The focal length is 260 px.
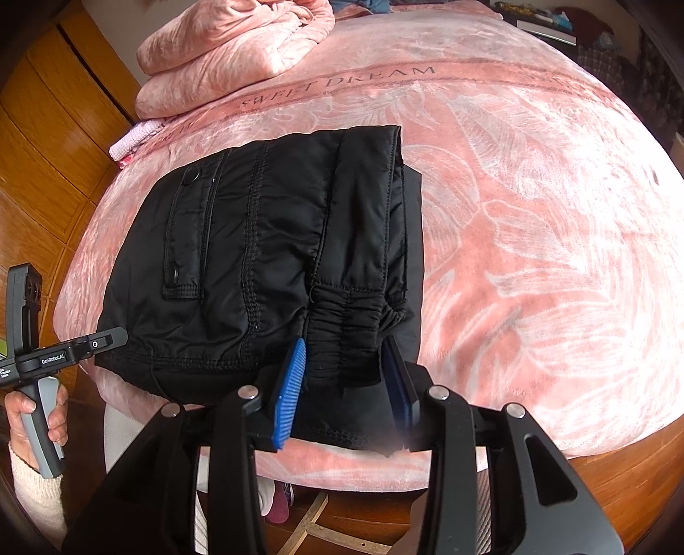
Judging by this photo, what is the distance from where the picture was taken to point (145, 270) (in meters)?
0.17

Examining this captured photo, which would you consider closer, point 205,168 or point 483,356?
point 483,356

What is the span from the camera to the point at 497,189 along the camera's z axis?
0.665 ft

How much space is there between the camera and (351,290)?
0.13 metres

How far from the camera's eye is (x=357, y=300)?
0.13 metres

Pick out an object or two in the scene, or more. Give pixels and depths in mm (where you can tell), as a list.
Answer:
- folded pink blanket (240,47)
- wooden wall panels (47,141)
- flap pocket (188,239): 165 mm
- black pants (265,265): 142 mm
- pink bedspread (535,239): 174 mm

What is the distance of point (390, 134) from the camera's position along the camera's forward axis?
15.7cm

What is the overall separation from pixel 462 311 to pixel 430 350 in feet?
0.12

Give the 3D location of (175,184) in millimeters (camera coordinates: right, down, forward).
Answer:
(-152, -87, 190)

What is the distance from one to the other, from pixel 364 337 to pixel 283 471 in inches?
5.04

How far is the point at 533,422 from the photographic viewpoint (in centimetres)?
5.4

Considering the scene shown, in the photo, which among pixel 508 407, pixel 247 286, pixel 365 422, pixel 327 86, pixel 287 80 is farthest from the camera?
pixel 287 80

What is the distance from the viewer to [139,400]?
0.20m

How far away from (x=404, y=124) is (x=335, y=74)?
0.28 metres

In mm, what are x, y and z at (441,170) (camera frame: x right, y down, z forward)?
(95, -107, 228)

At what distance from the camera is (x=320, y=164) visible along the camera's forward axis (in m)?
0.16

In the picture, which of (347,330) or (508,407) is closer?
(508,407)

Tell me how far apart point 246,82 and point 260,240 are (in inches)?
25.74
